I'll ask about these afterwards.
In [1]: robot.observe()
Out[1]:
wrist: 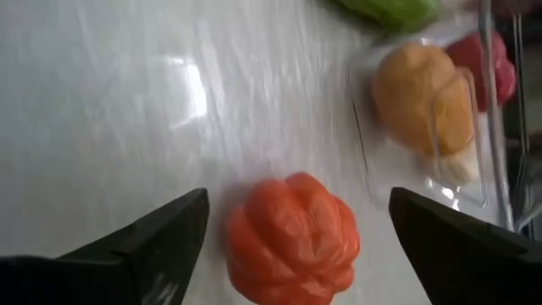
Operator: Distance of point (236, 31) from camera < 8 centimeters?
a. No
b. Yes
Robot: a. No
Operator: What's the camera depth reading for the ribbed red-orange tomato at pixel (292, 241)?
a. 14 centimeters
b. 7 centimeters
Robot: a. 14 centimeters
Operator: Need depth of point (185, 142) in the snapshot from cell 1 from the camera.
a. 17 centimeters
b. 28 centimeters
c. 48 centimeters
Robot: a. 17 centimeters
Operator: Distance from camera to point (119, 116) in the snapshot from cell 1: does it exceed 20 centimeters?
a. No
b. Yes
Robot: a. No
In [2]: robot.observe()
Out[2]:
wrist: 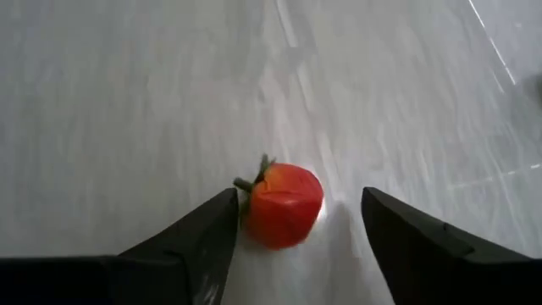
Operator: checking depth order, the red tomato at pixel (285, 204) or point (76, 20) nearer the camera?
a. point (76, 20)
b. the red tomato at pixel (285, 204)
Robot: b. the red tomato at pixel (285, 204)
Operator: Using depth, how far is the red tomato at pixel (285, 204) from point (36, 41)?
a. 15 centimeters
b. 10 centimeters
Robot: a. 15 centimeters
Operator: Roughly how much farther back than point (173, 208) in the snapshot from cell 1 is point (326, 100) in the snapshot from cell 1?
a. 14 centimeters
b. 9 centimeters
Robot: a. 14 centimeters
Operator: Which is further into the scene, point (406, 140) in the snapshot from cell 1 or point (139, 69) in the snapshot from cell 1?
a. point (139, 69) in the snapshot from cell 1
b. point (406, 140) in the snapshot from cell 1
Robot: b. point (406, 140) in the snapshot from cell 1
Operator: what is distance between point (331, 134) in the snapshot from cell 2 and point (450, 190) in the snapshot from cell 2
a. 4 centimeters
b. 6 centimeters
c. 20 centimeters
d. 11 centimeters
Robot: b. 6 centimeters
